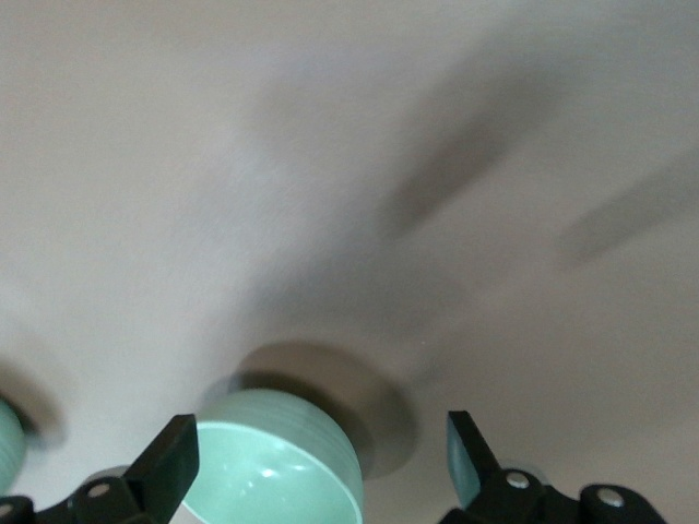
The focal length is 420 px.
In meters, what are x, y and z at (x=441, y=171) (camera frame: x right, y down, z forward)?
(0.041, -0.042, 0.194)

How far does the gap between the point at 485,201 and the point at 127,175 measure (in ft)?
0.644

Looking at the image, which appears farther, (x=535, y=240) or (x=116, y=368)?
(x=116, y=368)

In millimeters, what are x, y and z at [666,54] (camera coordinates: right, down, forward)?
(114, -76, 152)

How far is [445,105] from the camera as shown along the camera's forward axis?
180 millimetres

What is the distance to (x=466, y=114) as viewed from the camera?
0.588 ft

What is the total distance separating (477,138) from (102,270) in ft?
0.824

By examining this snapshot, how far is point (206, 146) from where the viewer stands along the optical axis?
218 millimetres

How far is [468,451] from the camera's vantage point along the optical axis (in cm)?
12.2

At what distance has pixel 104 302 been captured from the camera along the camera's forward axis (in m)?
0.298

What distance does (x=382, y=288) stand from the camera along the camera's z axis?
0.764 feet

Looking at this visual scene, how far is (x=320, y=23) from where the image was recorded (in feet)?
0.580

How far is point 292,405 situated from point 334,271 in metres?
0.088

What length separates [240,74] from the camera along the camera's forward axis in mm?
196

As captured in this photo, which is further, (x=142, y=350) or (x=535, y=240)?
(x=142, y=350)

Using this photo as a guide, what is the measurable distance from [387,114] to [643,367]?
0.598 feet

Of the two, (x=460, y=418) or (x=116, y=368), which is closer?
(x=460, y=418)
